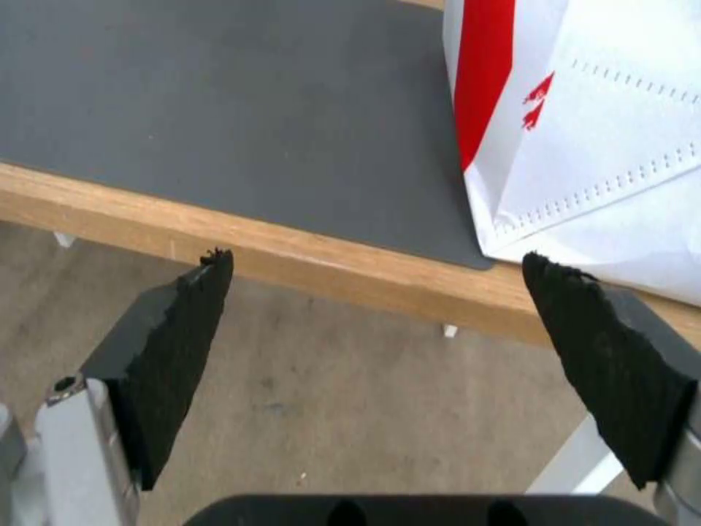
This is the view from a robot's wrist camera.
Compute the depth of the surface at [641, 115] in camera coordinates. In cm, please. 18.0 cm
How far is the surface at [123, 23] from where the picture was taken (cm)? 36.5 cm
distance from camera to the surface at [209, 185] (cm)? 24.6 cm
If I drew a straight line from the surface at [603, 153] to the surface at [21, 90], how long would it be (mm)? 411 mm
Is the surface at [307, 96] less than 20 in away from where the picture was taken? yes
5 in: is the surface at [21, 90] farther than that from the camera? yes
